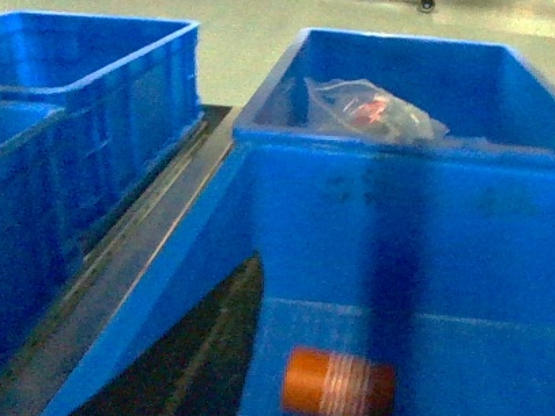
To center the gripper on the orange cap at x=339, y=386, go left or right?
left
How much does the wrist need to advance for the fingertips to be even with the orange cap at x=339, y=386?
approximately 18.0 centimeters
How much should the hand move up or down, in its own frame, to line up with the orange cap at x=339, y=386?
down: 27.2 centimeters
